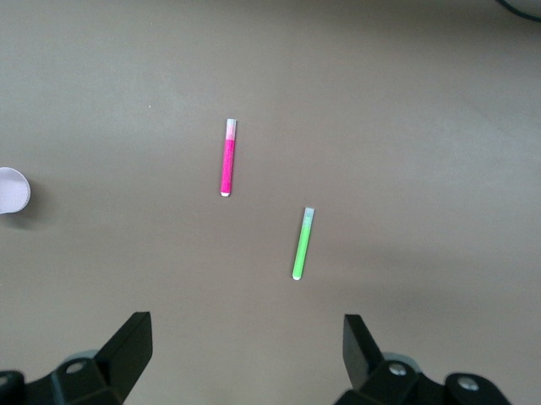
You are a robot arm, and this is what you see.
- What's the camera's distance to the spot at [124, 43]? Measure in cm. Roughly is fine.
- 55 cm
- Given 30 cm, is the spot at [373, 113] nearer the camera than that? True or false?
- False
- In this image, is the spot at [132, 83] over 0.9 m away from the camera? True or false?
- False
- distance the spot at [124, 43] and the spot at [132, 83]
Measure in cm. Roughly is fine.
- 7 cm
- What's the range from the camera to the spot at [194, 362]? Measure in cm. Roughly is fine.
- 62 cm
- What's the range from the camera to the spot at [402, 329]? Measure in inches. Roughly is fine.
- 24 in
